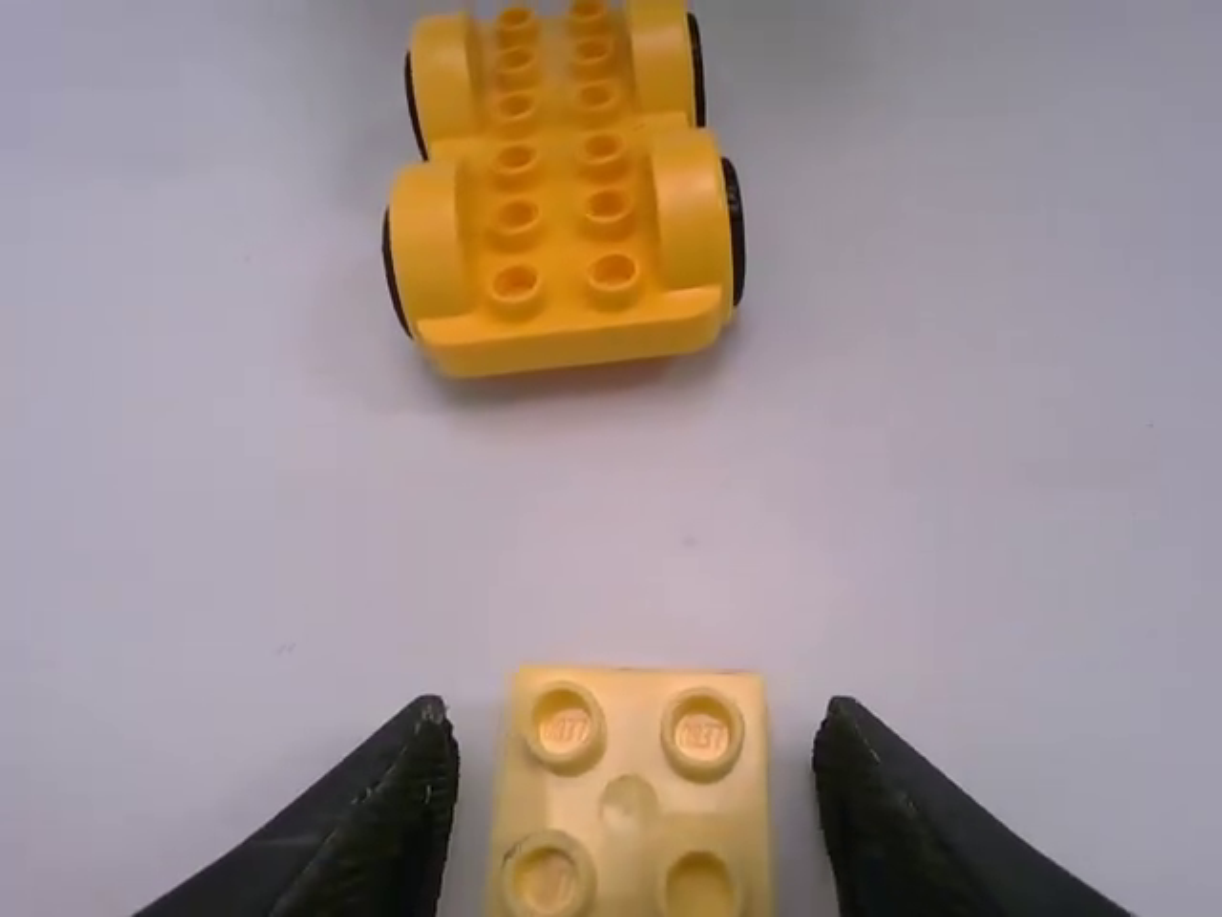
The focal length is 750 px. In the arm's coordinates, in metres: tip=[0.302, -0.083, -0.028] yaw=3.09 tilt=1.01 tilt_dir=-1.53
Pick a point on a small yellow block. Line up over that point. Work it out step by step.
Small yellow block: pixel (632, 810)
Where the gripper would land: (631, 736)
Gap right in the image ≈ 0.002 m
Gap up in the image ≈ -0.010 m
Image right, in the arm's axes = (cos(yaw), sin(yaw)) = (cos(3.09), sin(3.09)) = (-0.999, 0.052)
Image up, in the arm's axes = (-sin(yaw), cos(yaw)) = (-0.052, -0.999)
Move = gap right × image right + gap up × image up = 0.002 × (-0.999, 0.052) + (-0.010) × (-0.052, -0.999) = (-0.001, 0.010) m
Target = tip + move = (0.302, -0.083) + (-0.001, 0.010) = (0.301, -0.073) m
Length of the move = √((-0.001)² + 0.010²) = 0.010 m
Lined up before the move (within 0.02 m)? 0.010 < 0.02, so yes
